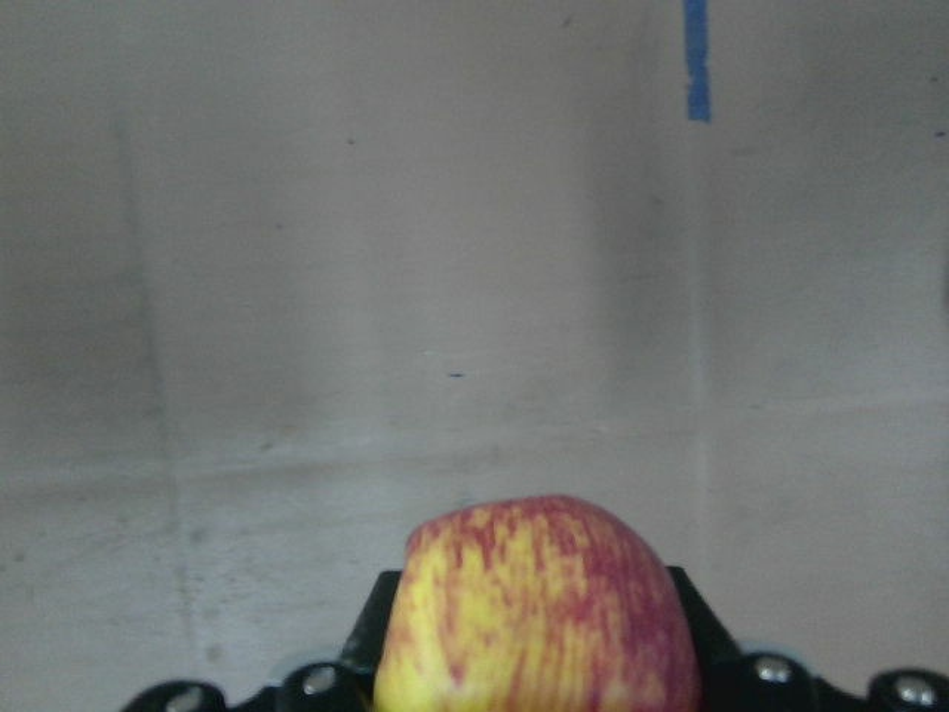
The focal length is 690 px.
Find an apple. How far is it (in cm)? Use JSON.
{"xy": [536, 604], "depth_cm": 11.2}
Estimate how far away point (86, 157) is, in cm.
29.3
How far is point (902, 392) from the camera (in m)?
0.318
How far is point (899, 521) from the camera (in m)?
0.326
